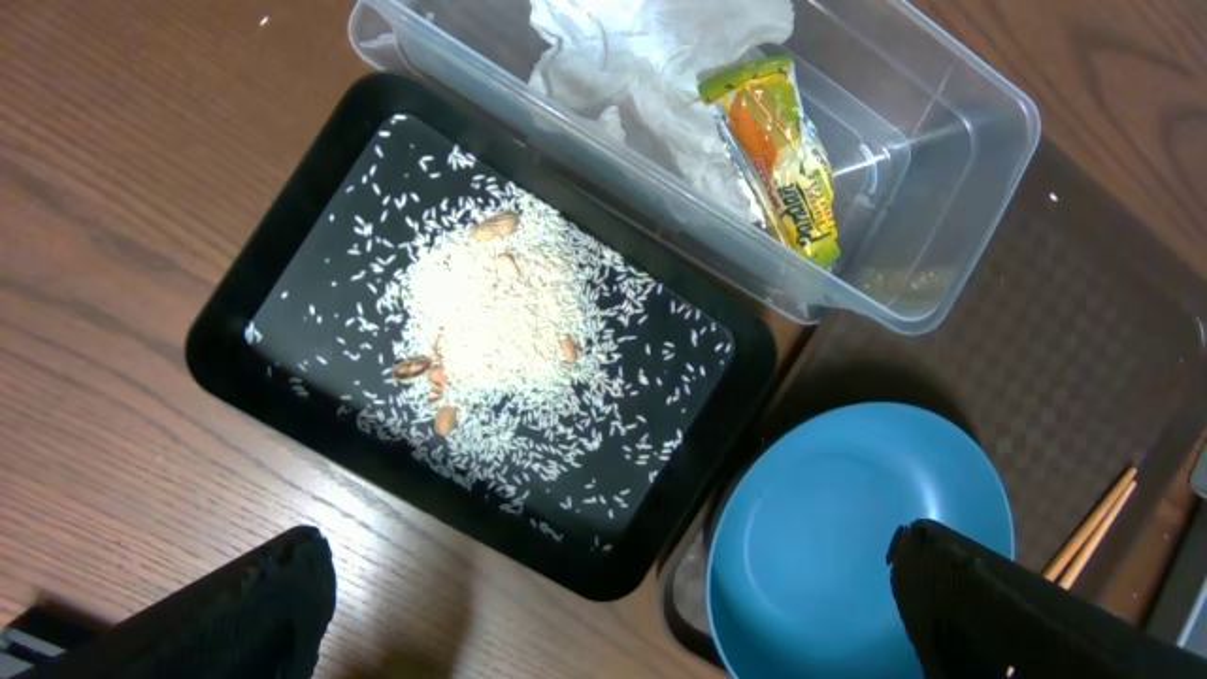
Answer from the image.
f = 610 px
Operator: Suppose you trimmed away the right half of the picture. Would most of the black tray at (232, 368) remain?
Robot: yes
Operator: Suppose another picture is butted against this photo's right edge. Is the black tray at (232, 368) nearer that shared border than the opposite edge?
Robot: no
